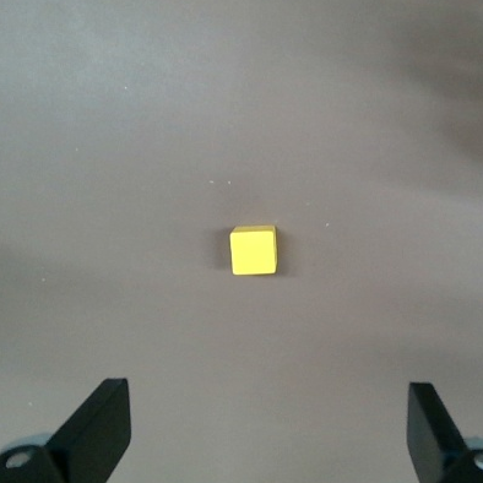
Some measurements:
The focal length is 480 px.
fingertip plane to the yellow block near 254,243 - 382 mm
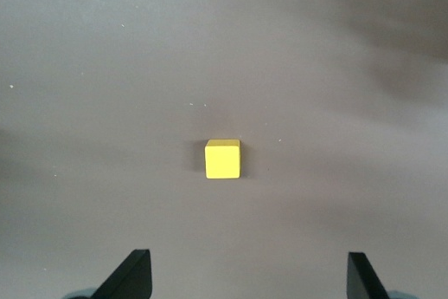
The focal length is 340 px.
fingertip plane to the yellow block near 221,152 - 333 mm
